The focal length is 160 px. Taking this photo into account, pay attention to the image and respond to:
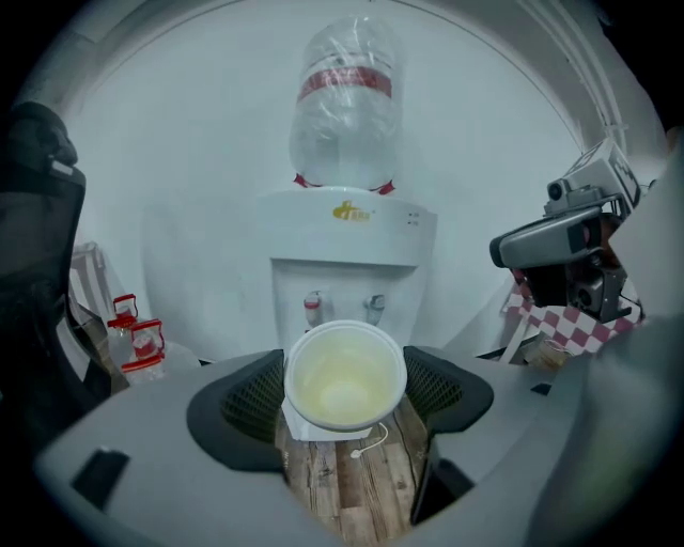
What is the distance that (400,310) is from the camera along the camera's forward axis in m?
0.30

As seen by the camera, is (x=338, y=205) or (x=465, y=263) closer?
(x=338, y=205)

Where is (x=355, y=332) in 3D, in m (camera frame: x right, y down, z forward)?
(0.007, 0.036, 0.094)

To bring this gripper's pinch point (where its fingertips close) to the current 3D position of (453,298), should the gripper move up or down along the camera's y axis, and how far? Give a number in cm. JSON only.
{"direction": "down", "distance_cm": 5.9}

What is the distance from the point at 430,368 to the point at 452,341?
897 millimetres

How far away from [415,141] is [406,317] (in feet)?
1.80

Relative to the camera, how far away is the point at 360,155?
257mm

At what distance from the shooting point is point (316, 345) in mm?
90

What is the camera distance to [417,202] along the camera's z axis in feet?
1.58

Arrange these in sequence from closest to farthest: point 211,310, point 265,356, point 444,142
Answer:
point 265,356 < point 444,142 < point 211,310

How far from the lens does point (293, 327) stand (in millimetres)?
285

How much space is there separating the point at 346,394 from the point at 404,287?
231mm

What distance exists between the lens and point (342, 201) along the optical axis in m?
0.21

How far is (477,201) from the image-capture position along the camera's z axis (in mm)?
494

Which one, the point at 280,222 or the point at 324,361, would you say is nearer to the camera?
the point at 324,361

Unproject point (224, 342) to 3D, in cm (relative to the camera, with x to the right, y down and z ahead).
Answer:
(-50.6, 29.8, 57.0)

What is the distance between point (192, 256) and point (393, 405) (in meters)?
0.69

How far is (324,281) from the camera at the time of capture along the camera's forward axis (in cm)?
25.8

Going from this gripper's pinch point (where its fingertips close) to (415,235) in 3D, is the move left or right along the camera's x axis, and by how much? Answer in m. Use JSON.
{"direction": "right", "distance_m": 0.103}

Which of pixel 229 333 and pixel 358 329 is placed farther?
pixel 229 333

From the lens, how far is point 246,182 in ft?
1.34

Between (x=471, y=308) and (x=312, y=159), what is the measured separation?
2.876 feet

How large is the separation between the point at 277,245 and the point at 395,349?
199 millimetres

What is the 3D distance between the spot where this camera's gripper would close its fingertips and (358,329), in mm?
25

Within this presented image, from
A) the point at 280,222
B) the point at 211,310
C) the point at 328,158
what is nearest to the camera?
the point at 280,222

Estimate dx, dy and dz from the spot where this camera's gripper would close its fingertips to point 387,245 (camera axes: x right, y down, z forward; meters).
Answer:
(0.058, -0.095, 0.124)

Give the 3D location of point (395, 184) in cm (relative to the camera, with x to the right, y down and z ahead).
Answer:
(16.7, -28.2, 46.1)
